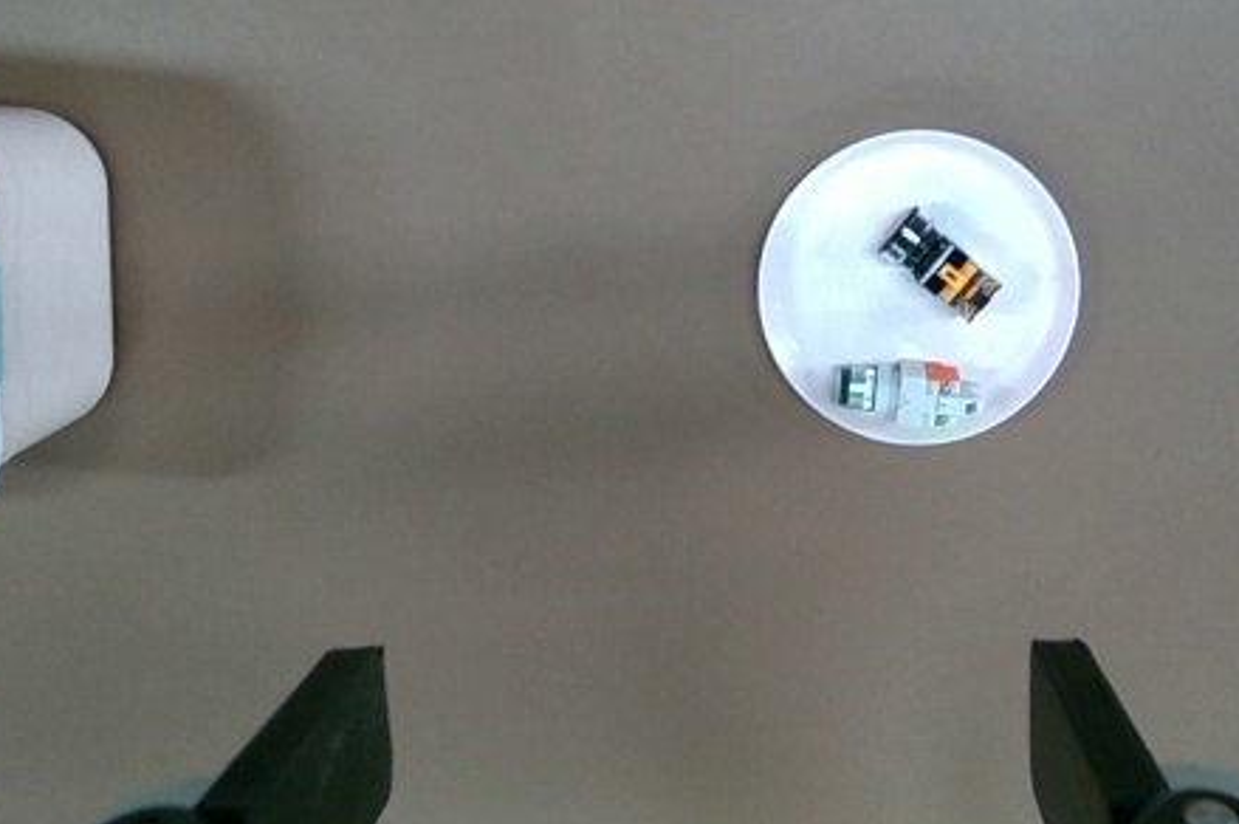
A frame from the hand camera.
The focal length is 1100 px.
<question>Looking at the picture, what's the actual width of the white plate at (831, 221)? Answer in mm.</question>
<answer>190mm</answer>
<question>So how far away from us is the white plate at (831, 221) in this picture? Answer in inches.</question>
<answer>25.4in</answer>
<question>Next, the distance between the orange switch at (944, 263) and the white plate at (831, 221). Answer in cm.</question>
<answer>7.4cm</answer>
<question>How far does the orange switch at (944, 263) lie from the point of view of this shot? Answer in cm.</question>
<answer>61.4cm</answer>
